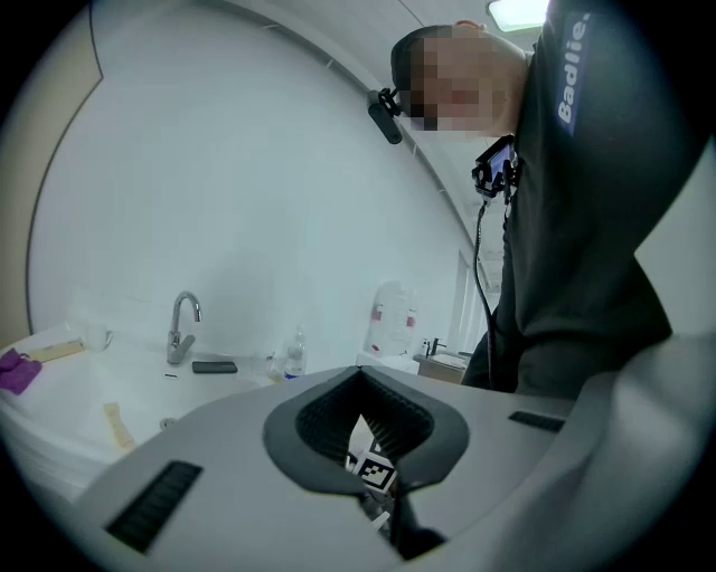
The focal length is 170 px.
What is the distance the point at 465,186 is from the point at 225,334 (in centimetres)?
309.2

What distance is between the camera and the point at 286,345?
71.7 cm

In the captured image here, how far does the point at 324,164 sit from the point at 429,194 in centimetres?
146.2

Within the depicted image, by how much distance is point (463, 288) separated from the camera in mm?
3023

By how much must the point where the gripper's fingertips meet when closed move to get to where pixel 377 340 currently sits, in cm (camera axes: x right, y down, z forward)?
(11.2, 29.1, 94.0)

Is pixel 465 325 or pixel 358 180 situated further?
pixel 465 325

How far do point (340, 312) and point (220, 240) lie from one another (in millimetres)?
666

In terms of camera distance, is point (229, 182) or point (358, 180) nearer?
point (229, 182)

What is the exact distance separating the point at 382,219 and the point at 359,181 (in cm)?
31.0

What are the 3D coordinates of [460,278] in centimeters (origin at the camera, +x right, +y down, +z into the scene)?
(185.8, -14.6, 281.9)

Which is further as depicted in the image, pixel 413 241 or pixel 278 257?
pixel 413 241

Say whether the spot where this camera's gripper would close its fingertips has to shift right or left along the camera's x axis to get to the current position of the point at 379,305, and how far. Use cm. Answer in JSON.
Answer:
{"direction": "right", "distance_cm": 13.1}

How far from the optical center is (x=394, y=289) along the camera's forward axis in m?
1.066

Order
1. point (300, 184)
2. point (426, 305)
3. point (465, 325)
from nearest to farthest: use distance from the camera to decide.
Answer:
1. point (300, 184)
2. point (426, 305)
3. point (465, 325)

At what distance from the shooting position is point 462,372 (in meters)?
1.321

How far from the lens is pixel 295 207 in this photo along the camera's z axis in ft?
2.404

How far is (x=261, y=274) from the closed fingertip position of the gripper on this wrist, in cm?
67.8

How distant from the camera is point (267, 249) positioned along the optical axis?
25.78 inches

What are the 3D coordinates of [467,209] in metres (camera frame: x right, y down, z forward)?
(1.822, -1.305, 2.415)

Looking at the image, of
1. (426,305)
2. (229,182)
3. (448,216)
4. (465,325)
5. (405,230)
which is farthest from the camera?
(465,325)

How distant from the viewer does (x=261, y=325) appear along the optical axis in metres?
0.640

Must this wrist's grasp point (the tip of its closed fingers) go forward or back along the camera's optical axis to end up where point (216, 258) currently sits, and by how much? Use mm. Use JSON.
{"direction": "forward", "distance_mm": 403}

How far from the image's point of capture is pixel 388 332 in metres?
1.026

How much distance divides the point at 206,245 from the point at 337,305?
0.666 metres

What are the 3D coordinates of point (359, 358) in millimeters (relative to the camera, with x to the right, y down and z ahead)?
(6, 448, 1008)

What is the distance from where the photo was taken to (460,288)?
2.855 m

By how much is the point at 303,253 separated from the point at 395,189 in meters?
1.028
